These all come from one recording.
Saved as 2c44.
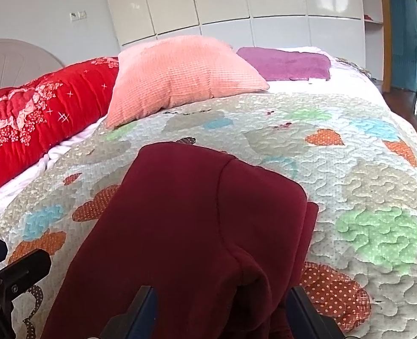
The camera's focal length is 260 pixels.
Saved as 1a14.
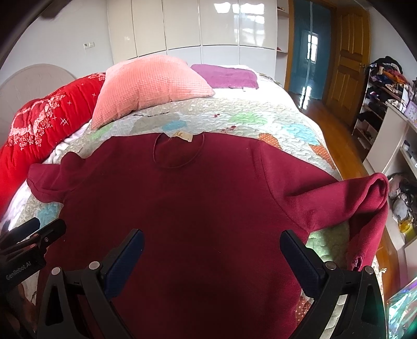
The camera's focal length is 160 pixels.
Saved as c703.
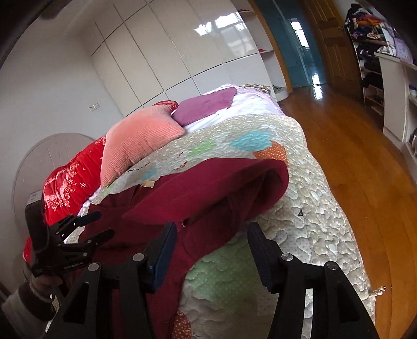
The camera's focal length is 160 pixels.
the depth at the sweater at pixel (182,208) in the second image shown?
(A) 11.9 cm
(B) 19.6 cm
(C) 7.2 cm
B
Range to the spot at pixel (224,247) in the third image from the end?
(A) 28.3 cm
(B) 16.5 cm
B
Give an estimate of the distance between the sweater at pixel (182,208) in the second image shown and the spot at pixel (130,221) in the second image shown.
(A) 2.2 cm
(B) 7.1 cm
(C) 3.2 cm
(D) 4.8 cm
B
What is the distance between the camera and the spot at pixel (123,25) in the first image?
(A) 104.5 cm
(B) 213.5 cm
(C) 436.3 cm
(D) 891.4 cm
B
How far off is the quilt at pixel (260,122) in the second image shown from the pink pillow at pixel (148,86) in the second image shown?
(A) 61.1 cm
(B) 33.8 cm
B
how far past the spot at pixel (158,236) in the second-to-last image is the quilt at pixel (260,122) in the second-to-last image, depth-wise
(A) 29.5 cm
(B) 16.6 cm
B
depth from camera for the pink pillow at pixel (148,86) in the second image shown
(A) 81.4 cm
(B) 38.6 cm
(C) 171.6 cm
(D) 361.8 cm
B
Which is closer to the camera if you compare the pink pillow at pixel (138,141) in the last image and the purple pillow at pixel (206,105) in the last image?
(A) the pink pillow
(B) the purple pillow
A
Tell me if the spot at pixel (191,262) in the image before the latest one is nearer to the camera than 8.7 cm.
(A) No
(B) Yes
A
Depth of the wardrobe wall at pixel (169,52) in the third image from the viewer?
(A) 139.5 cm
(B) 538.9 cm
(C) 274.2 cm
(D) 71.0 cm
A
